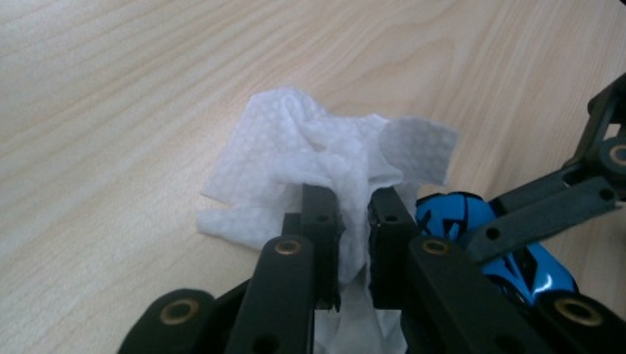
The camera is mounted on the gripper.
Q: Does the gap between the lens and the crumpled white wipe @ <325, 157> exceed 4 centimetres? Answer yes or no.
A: Yes
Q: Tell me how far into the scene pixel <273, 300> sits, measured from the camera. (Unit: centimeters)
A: 5.4
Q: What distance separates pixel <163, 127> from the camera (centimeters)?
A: 10.6
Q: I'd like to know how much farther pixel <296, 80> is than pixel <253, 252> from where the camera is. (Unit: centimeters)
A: 4.2
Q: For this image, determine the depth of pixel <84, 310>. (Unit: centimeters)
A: 8.3
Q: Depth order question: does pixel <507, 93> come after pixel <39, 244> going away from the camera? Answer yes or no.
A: Yes
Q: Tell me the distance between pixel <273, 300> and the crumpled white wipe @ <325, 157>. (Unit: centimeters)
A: 4.9
